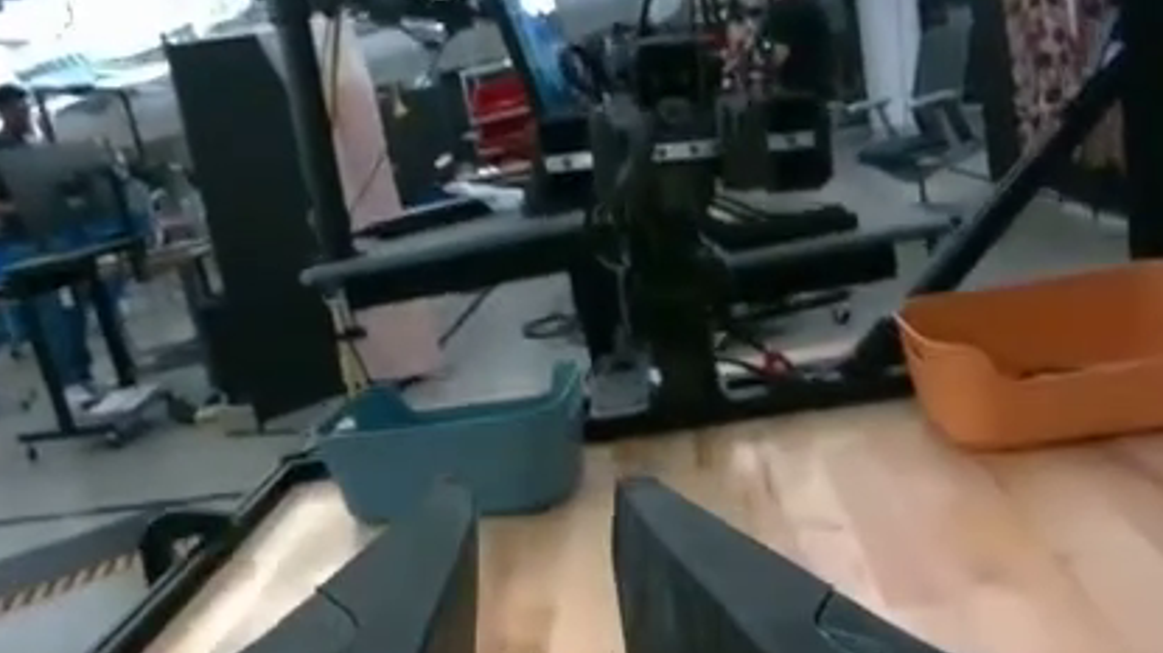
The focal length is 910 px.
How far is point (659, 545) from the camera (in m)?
0.087
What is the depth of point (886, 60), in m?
4.533
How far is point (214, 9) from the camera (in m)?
4.932
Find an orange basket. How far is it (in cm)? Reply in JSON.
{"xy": [1150, 379], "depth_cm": 55.7}
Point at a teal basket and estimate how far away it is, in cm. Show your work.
Pixel: (497, 447)
Edge pixels: (325, 466), (580, 433)
Size in pixels = sqrt((580 - 325)**2 + (466 - 433)**2) = 257 px
Real size ~ 19.4 cm
Depth = focal length * real size / size in pixels = 910 * 19.4 / 257 = 68.7 cm
